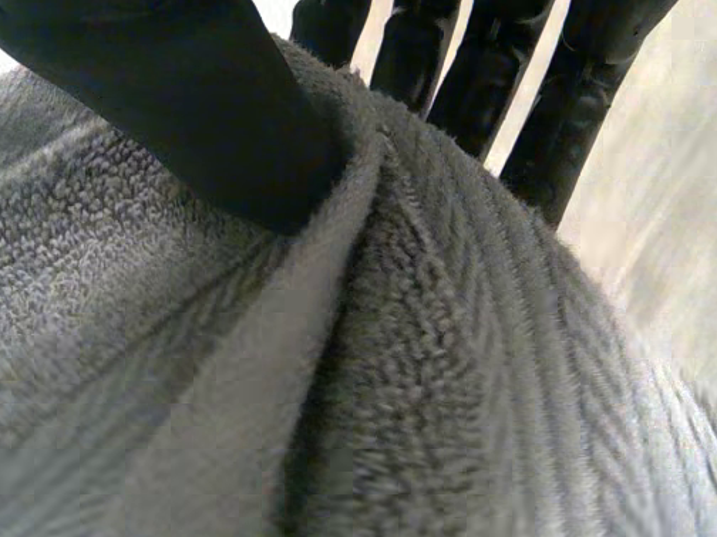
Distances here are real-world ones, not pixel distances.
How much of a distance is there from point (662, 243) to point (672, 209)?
0.036 m

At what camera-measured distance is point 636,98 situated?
1.912 ft

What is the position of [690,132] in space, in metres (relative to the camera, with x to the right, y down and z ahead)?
(0.330, -0.135, 0.553)

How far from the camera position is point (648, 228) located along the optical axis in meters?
0.578

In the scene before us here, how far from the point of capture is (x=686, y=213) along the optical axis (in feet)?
1.826

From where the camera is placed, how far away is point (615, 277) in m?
0.600

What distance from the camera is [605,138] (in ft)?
1.979

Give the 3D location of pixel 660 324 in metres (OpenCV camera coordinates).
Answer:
(0.305, 0.056, 0.572)

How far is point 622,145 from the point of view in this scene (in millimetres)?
592

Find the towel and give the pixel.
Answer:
(184, 385)

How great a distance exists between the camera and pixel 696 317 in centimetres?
55.3

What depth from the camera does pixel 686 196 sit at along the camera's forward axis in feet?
1.825
